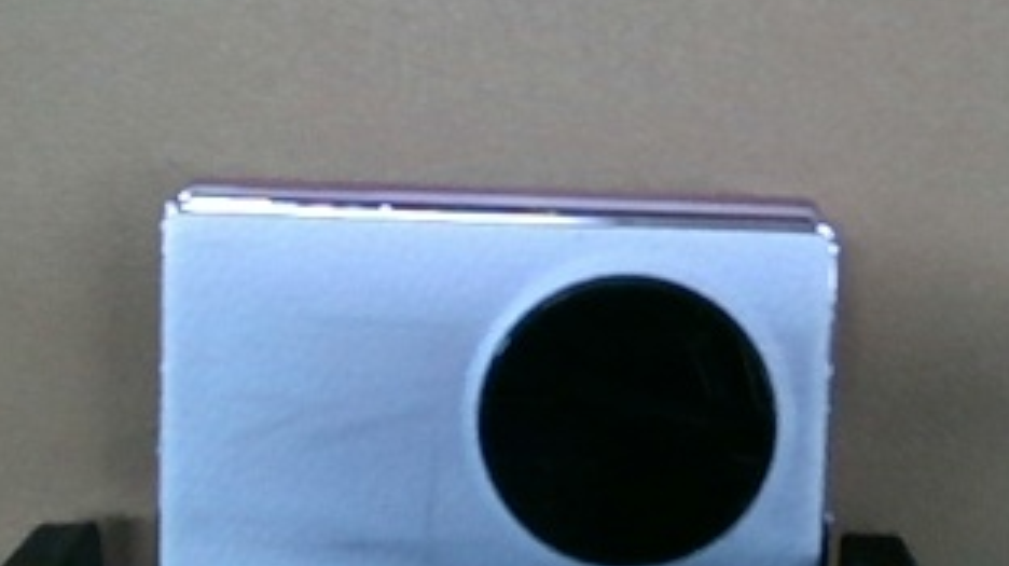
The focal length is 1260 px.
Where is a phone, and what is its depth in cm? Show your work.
Location: (496, 444)
Endpoints: (162, 531), (822, 541)
Apparent size = √((822 − 162)² + (541 − 531)²) = 660 px
True size ≈ 7.2 cm
Distance = focal length × true size / apparent size = 1260 × 7.2 / 660 = 13.7 cm
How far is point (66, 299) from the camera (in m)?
0.15
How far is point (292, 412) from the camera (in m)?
0.14
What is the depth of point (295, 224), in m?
0.14
